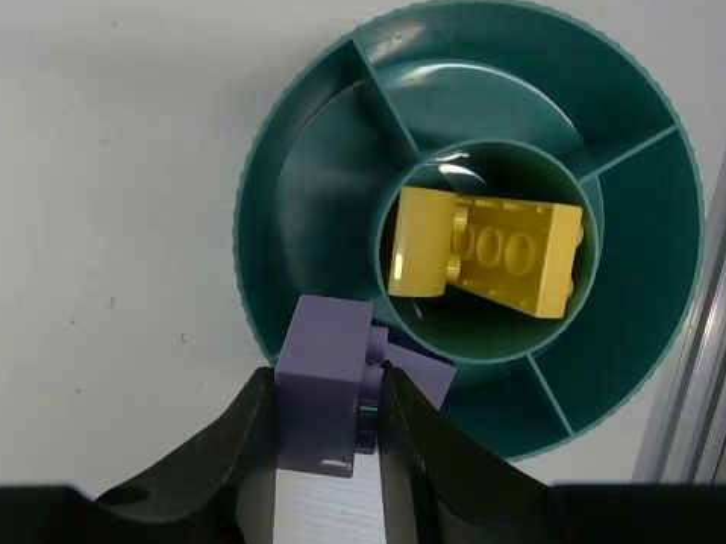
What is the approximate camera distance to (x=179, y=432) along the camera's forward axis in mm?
290

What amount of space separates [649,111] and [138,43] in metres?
0.211

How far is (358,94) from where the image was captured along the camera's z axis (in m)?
0.242

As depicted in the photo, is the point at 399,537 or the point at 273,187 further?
the point at 273,187

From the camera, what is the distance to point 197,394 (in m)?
0.288

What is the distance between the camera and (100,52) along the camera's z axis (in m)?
0.265

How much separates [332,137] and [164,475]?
191 millimetres

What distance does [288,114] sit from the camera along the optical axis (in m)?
0.201

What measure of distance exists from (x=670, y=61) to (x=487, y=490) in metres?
0.266

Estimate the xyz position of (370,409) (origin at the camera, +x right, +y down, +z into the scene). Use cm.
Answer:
(0.2, 3.2, 13.8)

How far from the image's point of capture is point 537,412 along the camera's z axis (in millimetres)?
214

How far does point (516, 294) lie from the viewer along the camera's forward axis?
0.173 m

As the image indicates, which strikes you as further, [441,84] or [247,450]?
[441,84]

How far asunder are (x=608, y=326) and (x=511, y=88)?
0.100 metres

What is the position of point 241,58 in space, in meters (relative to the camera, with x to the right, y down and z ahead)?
(-0.055, -0.096, 0.268)

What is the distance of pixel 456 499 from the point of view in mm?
68

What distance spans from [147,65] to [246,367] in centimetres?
14.6

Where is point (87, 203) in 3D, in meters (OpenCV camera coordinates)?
(-0.129, -0.032, 0.274)

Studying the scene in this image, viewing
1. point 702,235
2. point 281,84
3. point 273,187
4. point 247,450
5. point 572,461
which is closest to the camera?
point 247,450

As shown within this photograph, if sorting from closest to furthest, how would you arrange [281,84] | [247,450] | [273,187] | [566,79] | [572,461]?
[247,450] < [566,79] < [273,187] < [281,84] < [572,461]

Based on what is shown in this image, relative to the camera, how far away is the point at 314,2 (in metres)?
0.266

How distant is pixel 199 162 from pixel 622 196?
0.590 feet

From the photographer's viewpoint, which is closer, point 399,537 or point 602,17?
point 399,537
